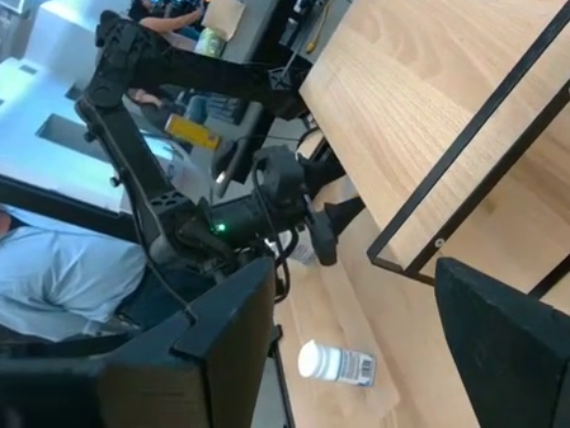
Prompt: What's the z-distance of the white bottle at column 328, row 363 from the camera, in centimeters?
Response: About 46.6 centimeters.

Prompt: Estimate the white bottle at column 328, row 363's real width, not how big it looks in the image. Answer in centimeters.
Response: About 3.7 centimeters.

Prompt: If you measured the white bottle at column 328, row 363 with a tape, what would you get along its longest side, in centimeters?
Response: About 9.5 centimeters.

